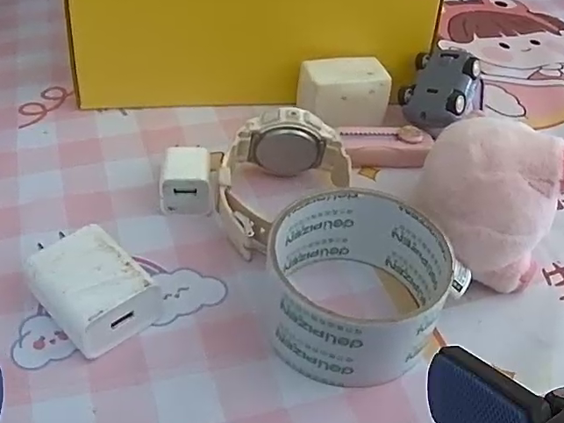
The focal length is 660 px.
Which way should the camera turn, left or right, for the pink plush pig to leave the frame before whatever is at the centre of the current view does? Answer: Left
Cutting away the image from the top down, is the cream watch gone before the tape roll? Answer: Yes
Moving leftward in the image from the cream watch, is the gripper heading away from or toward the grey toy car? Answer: Away from
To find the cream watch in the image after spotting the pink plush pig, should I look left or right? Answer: Left
